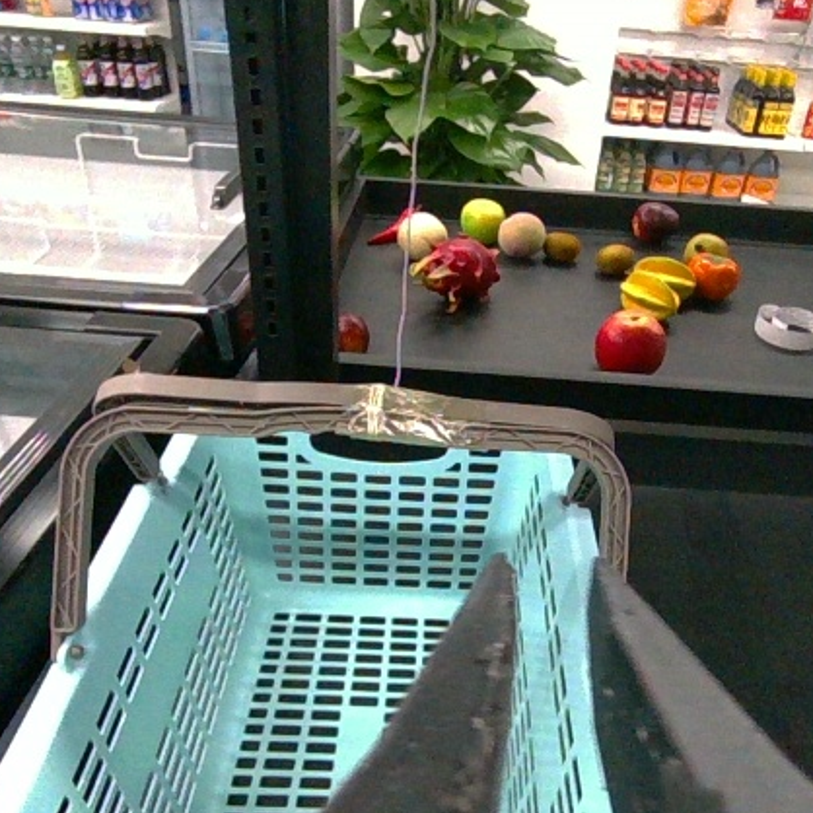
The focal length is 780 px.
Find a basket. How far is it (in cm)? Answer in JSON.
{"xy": [277, 586], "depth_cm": 67.2}
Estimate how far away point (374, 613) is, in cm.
67.6
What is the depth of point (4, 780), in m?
0.328
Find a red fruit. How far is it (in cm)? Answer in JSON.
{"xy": [631, 343], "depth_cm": 105.4}
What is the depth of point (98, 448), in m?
0.374
